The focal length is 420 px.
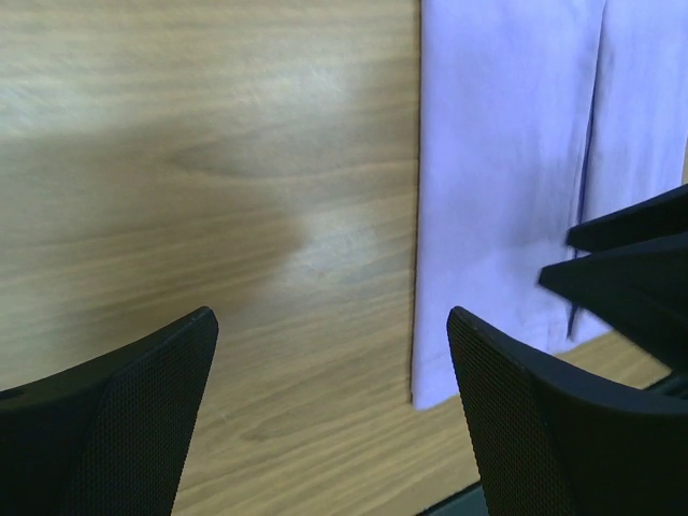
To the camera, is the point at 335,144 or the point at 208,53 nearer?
the point at 208,53

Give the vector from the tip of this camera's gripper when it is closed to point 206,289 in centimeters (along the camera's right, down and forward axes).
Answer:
(-5.4, -0.7, 3.4)

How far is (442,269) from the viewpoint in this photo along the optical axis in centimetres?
23.9

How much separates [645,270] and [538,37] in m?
0.137

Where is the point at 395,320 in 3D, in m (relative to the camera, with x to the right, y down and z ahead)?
(0.027, 0.032, 0.234)

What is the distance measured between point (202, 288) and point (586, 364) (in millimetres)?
304

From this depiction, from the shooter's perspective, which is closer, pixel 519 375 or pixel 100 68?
pixel 519 375

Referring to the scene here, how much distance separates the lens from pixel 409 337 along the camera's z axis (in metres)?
0.241

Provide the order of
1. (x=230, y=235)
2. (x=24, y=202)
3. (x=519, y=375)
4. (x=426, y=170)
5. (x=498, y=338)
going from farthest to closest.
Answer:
(x=426, y=170) → (x=230, y=235) → (x=24, y=202) → (x=498, y=338) → (x=519, y=375)

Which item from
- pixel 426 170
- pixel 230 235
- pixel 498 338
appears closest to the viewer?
pixel 498 338

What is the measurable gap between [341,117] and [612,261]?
13.6cm

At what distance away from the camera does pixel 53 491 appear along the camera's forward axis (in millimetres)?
69

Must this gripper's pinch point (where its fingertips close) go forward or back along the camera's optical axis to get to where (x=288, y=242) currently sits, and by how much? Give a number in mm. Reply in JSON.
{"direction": "forward", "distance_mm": 45}

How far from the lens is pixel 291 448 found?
224 mm

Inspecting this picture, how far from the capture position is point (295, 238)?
0.640ft

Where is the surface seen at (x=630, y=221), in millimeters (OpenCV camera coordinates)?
(147, -21, 216)

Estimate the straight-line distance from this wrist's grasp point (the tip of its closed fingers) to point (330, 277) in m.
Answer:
0.061

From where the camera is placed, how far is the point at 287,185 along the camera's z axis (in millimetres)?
187

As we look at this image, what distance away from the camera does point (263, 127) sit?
0.177 meters

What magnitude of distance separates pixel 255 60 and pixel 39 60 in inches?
2.89

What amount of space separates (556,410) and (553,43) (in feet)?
0.754

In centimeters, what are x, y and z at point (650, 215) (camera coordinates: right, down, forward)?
(15.2, -2.4, 20.9)

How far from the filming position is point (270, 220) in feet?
0.616

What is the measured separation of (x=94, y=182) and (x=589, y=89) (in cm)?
27.2

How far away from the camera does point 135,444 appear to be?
0.094m

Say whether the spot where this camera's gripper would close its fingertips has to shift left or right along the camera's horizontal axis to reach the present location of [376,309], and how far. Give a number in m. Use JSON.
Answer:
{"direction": "right", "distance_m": 0.022}

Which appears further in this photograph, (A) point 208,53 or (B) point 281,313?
(B) point 281,313
